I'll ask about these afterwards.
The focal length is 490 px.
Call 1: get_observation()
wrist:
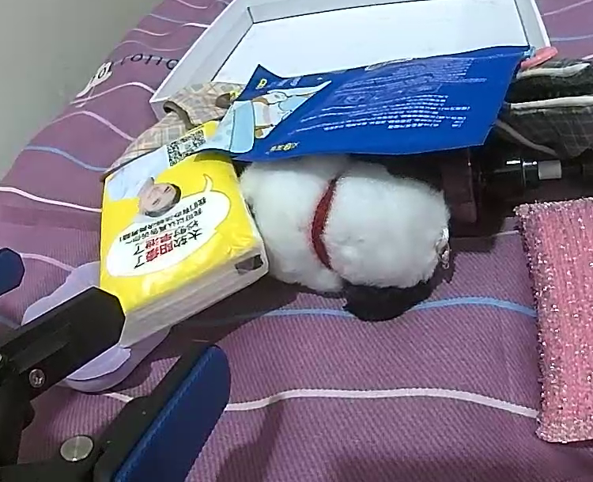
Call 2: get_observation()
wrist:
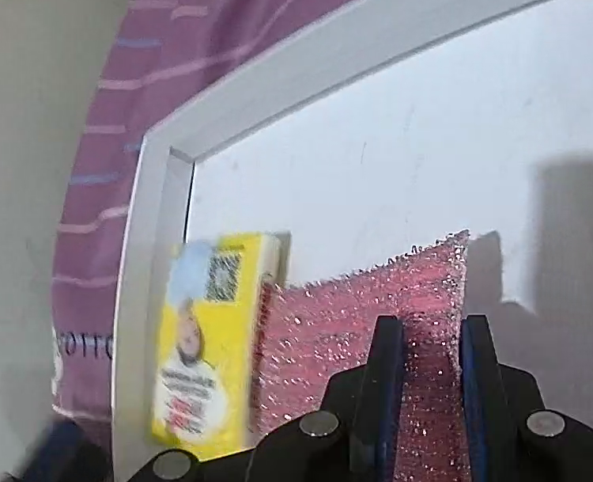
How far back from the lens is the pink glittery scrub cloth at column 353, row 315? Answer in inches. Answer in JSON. {"estimate_in": 6.1}
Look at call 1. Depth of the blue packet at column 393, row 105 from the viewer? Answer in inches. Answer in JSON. {"estimate_in": 7.1}
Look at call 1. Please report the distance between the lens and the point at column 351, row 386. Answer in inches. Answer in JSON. {"estimate_in": 6.4}
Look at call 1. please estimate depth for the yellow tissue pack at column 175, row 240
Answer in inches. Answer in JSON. {"estimate_in": 7.1}
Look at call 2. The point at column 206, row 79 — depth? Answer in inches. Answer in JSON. {"estimate_in": 11.0}
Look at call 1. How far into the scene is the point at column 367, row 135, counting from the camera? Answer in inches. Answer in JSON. {"estimate_in": 6.5}
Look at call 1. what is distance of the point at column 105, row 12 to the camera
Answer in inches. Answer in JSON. {"estimate_in": 24.2}
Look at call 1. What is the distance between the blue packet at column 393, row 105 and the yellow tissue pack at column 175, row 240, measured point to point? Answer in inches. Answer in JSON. {"estimate_in": 3.8}
